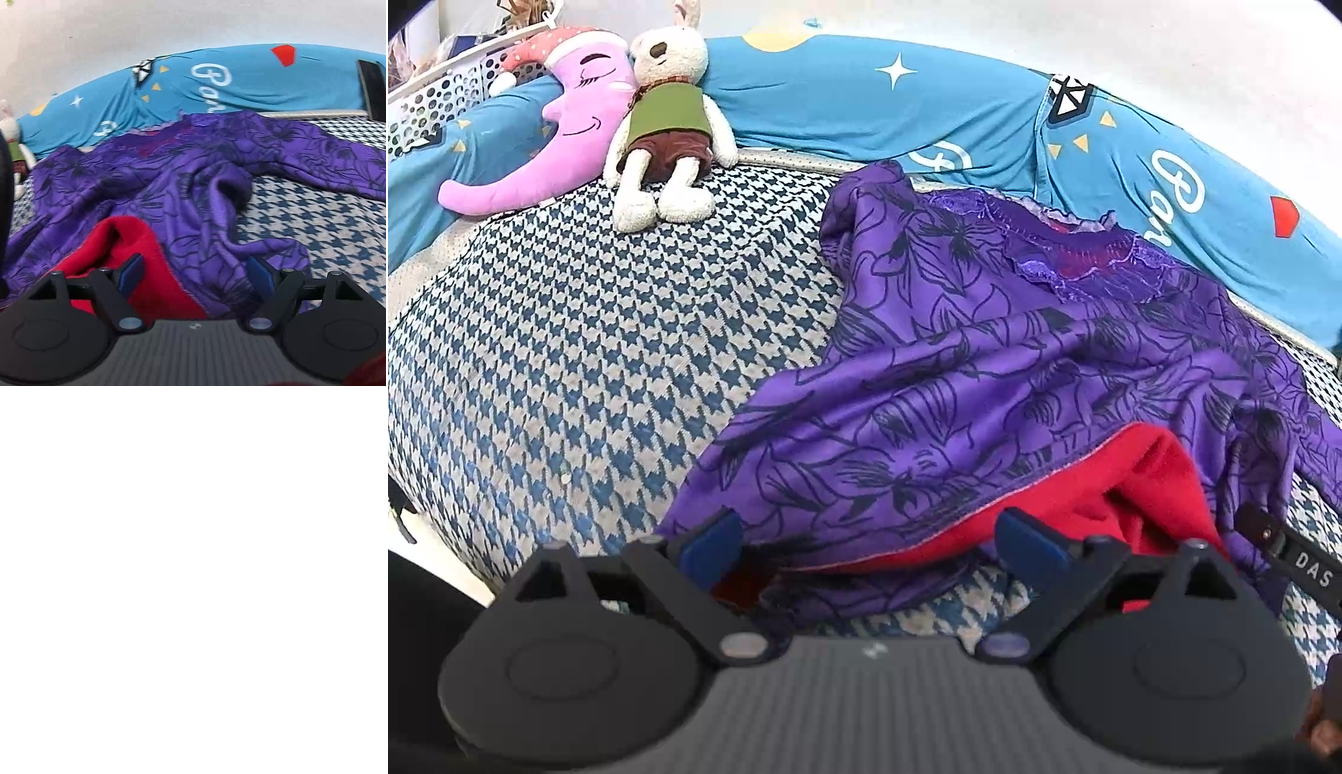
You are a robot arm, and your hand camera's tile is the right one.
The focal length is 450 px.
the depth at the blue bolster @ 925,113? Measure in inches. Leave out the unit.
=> 17.2
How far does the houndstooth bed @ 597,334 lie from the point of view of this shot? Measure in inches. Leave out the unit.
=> 11.5
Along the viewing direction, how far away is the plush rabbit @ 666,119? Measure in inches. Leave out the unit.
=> 15.5
